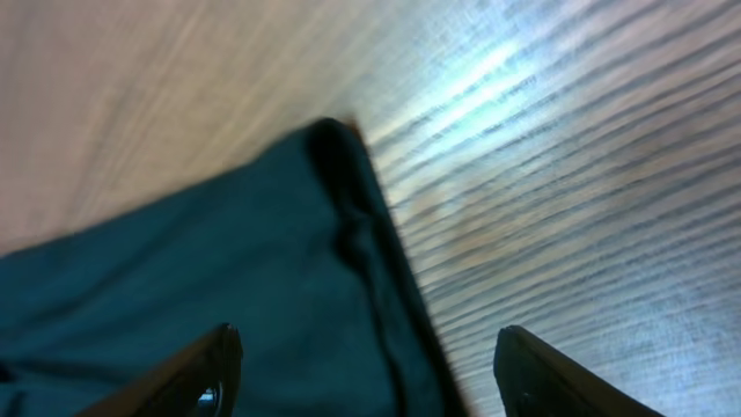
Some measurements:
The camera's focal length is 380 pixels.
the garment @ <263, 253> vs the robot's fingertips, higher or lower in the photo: higher
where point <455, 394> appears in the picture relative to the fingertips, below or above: below
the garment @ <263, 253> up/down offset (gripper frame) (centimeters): down by 3.9
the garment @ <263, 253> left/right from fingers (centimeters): left by 5.8
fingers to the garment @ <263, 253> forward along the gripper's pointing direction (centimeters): 10.7
